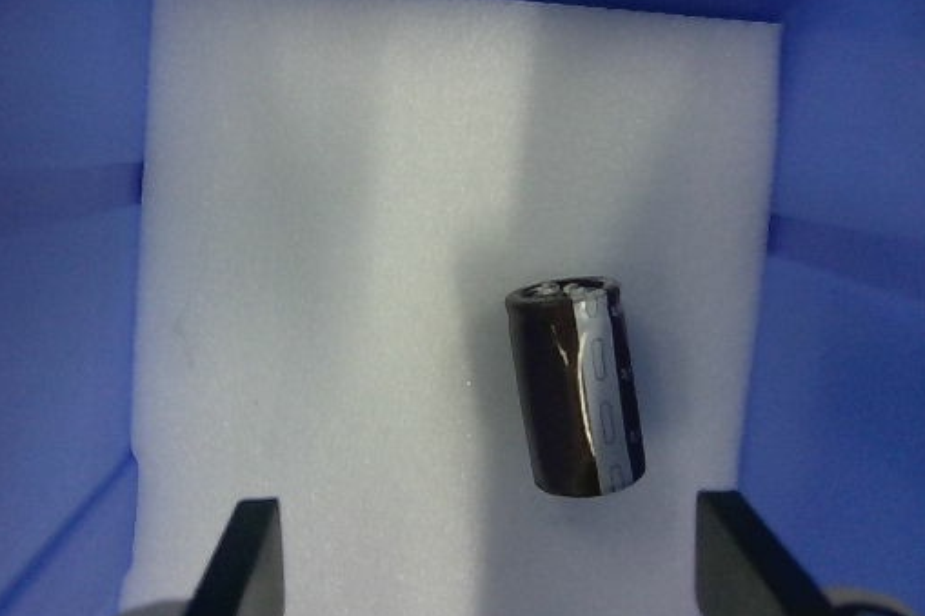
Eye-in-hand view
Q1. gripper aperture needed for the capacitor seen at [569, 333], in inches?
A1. roughly 1.3 in

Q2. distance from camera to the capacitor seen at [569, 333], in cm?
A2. roughly 22.9 cm

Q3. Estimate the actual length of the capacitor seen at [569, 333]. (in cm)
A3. roughly 6.0 cm

